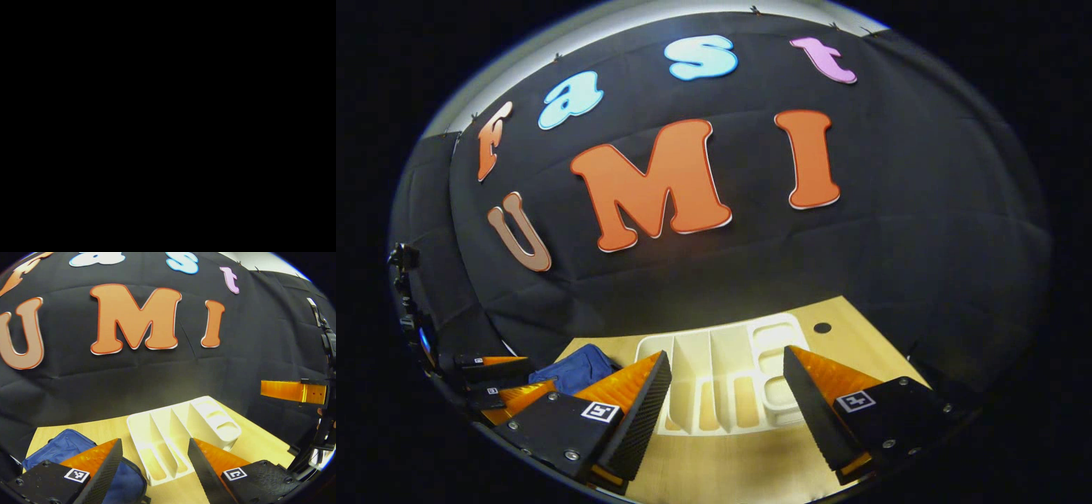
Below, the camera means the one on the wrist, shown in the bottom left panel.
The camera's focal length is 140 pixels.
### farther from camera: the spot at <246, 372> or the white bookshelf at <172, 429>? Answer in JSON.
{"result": "spot at <246, 372>"}

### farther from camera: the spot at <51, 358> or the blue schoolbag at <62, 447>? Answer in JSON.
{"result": "spot at <51, 358>"}

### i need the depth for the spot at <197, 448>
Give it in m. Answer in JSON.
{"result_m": 0.110}

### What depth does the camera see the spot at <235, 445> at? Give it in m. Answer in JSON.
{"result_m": 0.471}

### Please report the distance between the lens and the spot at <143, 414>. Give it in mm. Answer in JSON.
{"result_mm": 460}

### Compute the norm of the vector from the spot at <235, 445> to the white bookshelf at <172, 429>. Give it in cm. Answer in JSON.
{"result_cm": 29.5}

